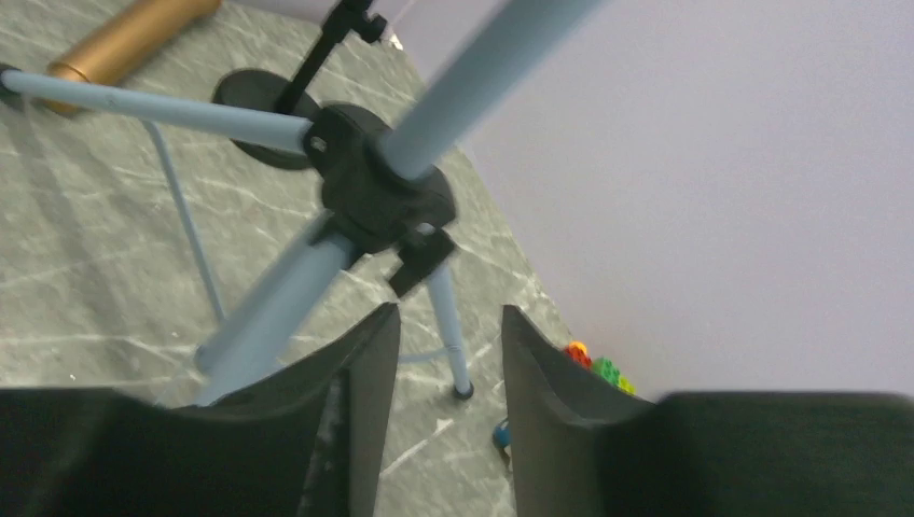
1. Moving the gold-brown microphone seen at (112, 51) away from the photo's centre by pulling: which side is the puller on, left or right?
Left.
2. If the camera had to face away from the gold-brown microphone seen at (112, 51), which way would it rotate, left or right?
Right.
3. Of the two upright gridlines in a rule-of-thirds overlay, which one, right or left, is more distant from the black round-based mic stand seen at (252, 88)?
Right.
